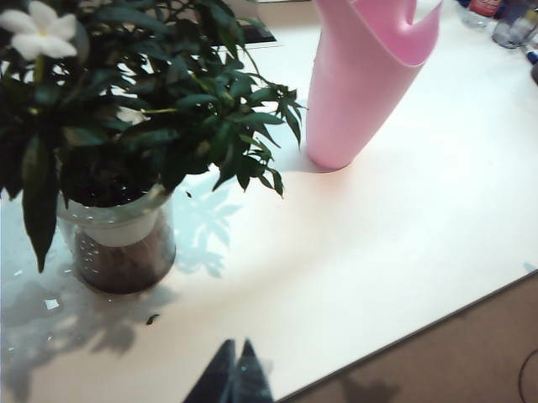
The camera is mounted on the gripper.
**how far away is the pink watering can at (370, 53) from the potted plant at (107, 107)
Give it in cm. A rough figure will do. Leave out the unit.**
29

